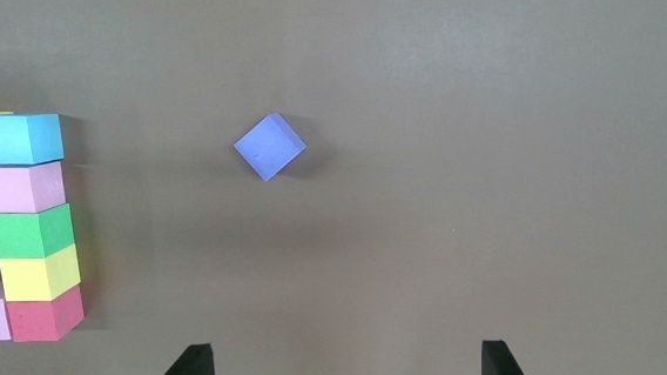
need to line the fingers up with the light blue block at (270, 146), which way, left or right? Looks like left.
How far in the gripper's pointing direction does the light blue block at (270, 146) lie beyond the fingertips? Estimated 40.9 cm.
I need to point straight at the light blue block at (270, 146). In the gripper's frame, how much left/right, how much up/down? It's 11.9 cm left and 6.0 cm up in the gripper's frame.
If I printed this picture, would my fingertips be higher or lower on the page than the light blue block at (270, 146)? In the picture, the fingertips appear lower than the light blue block at (270, 146).
